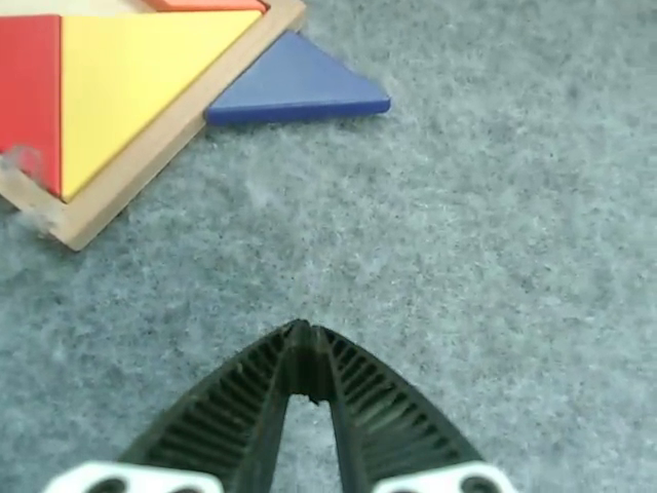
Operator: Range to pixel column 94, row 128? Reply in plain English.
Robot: Approximately 6 in.
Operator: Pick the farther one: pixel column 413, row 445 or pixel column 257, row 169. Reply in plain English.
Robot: Pixel column 257, row 169, by depth.
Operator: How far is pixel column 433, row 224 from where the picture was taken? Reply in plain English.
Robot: About 7 in.
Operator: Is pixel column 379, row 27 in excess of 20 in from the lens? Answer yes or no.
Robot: no
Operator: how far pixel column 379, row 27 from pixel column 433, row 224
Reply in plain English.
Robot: My estimate is 3 in.
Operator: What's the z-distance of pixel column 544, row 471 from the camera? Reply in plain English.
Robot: Roughly 6 in.
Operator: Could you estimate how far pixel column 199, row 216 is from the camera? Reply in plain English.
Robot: Close to 6 in.
